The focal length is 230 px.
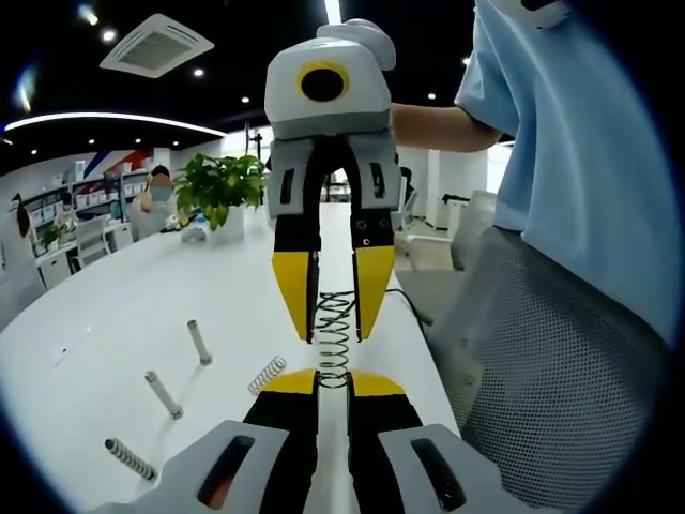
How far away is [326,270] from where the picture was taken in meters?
0.49

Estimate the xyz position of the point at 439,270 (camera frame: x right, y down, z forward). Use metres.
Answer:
(0.585, 0.022, 1.195)

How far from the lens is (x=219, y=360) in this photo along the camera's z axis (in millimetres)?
231

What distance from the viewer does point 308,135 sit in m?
0.13

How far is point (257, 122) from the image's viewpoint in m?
4.52

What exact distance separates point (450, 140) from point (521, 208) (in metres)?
0.13

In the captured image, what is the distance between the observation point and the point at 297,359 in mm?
244

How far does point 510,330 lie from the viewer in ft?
0.57

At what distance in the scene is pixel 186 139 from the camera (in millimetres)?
4680

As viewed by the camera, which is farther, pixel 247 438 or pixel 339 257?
pixel 339 257

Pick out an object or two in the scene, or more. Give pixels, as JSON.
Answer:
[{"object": "loose spring", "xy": [269, 375]}]

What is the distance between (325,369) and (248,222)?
103.8 cm

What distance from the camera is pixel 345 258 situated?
0.57 meters

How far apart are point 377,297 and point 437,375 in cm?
17.3

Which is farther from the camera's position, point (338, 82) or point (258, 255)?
point (258, 255)

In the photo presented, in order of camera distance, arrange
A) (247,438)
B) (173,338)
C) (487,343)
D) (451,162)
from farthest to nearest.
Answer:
(451,162) > (173,338) > (487,343) > (247,438)

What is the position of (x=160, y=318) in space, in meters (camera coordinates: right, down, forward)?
(-0.302, 0.089, 0.293)

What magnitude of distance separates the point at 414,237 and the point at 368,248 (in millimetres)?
1132
